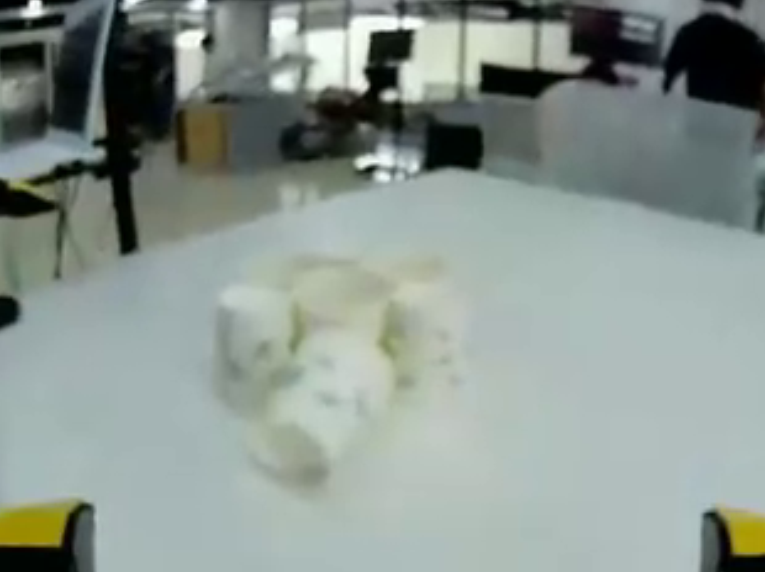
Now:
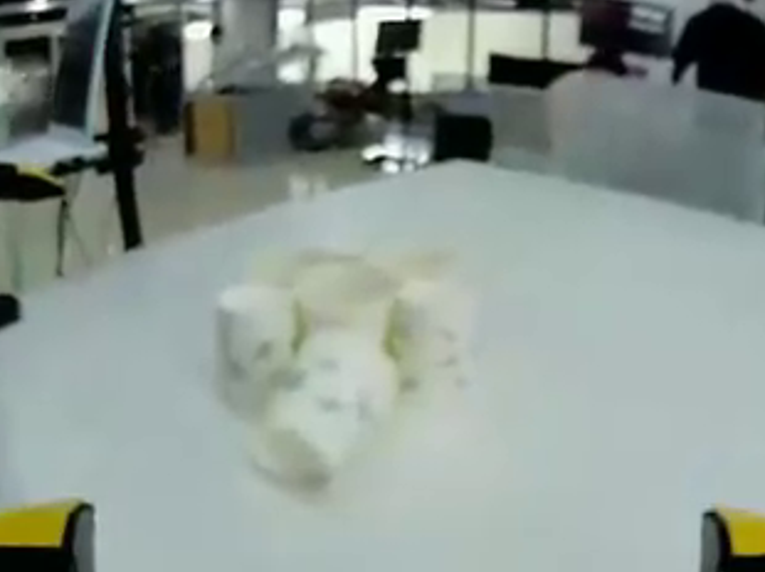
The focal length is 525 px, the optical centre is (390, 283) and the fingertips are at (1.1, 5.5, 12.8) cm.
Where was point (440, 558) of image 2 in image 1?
[437, 550]
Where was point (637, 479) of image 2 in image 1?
[629, 478]
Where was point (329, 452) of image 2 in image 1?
[328, 445]
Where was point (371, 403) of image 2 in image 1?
[368, 400]
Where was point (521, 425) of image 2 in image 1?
[514, 423]
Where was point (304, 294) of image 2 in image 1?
[302, 296]
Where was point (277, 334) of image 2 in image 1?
[276, 334]
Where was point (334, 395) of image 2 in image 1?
[332, 392]
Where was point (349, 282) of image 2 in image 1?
[346, 284]
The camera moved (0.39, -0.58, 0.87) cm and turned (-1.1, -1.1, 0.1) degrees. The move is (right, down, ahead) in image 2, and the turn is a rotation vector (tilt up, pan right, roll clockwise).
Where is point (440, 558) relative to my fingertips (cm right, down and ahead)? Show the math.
Match in image 1: (437, 550)
Lens distortion: too large to triangulate
Depth by eye: about 24.7 cm
Right of the camera: about 2.6 cm
Down from the camera: about 14.4 cm
From the fingertips = (right, down, depth) - fingertips = (2.6, 14.4, 24.7) - (1.1, 5.5, 12.8) = (1.5, 8.9, 11.9) cm
Between the fingers? no
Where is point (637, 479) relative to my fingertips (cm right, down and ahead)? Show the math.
Match in image 1: (629, 478)
Lens distortion: too large to triangulate
Depth by eye: about 29.3 cm
Right of the camera: about 15.9 cm
Down from the camera: about 12.6 cm
From the fingertips = (right, down, depth) - fingertips = (15.9, 12.6, 29.3) - (1.1, 5.5, 12.8) = (14.8, 7.1, 16.5) cm
Between the fingers? no
